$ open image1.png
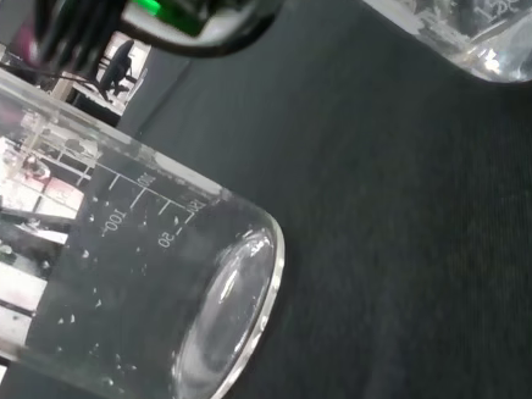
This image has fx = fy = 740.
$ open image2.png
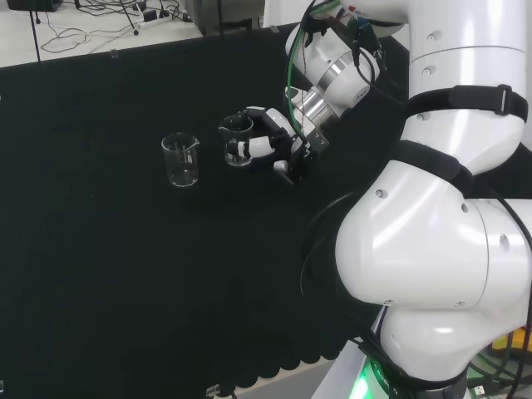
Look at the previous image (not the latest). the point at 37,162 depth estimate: 0.173m
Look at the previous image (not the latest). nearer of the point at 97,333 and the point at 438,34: The point at 438,34
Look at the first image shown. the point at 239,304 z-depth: 0.190m
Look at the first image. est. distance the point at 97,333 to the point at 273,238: 0.051m
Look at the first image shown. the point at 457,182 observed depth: 0.142m
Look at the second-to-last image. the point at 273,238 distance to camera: 0.203m
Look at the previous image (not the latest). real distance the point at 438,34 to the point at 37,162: 0.096m
